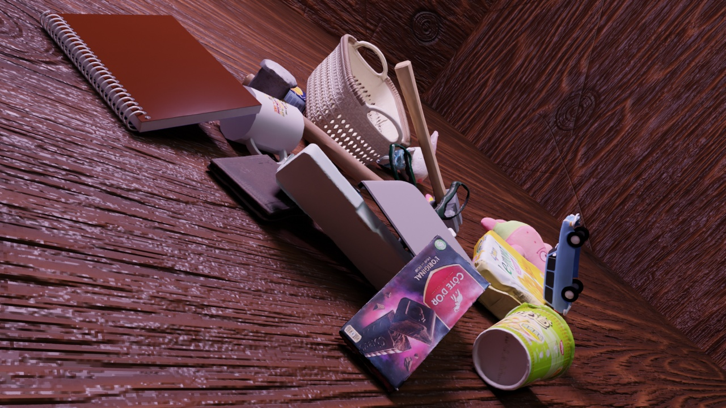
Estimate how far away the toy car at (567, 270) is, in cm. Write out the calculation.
Edge pixels: (571, 214), (560, 313)
Actual size ≈ 15.1 cm
Size in pixels = √((571 - 560)² + (313 - 214)²) = 100 px
Focal length ≈ 520 px
Depth = focal length × actual size / size in pixels = 520 × 15.1 / 100 = 78.5 cm
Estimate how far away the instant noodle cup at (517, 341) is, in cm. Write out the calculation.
Edge pixels: (473, 346), (575, 346)
Actual size ≈ 12.3 cm
Size in pixels = 575 - 473 = 102 px
Depth = focal length × actual size / size in pixels = 520 × 12.3 / 102 = 62.7 cm
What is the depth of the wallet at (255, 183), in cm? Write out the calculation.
Edge pixels: (210, 161), (302, 214)
Actual size ≈ 12.7 cm
Size in pixels = √((302 - 210)² + (214 - 161)²) = 106 px
Depth = focal length × actual size / size in pixels = 520 × 12.7 / 106 = 62.3 cm
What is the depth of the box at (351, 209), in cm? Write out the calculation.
Edge pixels: (289, 157), (398, 271)
Actual size ≈ 18.3 cm
Size in pixels = √((398 - 289)² + (271 - 157)²) = 158 px
Depth = focal length × actual size / size in pixels = 520 × 18.3 / 158 = 60.2 cm
